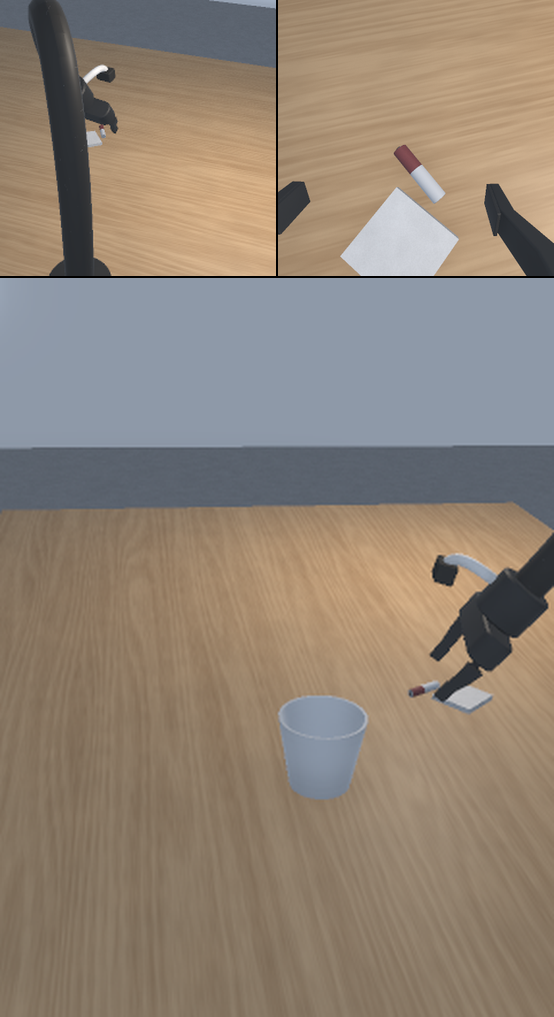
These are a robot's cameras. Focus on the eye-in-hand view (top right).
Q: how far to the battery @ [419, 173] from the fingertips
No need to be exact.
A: Approximately 2 centimeters
